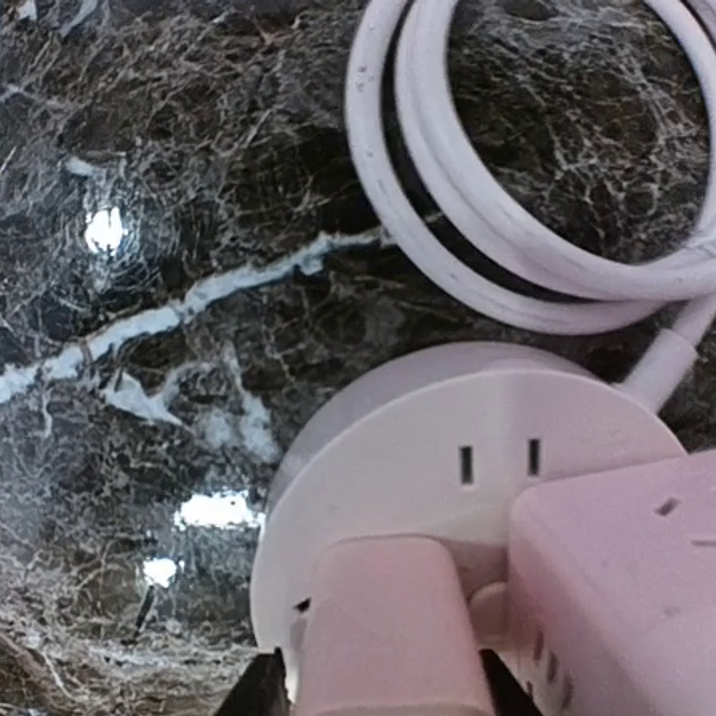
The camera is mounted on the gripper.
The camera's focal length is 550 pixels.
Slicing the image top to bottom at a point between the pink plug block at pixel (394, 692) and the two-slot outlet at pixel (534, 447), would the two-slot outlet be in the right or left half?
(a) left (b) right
b
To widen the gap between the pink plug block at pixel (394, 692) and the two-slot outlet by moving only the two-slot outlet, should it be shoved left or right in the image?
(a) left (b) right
b
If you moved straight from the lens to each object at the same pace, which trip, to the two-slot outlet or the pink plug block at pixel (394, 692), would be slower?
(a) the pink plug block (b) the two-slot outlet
b
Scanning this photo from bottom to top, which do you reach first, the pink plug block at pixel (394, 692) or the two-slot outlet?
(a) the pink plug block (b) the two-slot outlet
a
